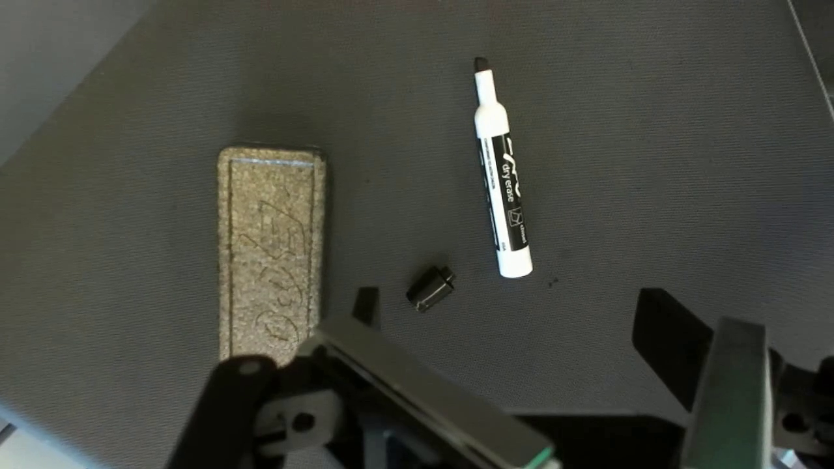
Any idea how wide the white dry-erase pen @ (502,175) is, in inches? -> 0.7 inches
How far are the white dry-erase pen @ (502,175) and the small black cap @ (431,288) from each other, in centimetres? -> 7.4 centimetres
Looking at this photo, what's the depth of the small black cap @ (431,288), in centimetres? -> 26.9 centimetres
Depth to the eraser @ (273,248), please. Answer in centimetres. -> 24.1 centimetres
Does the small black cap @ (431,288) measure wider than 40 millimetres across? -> No
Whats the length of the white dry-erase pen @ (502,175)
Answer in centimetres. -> 12.4 centimetres
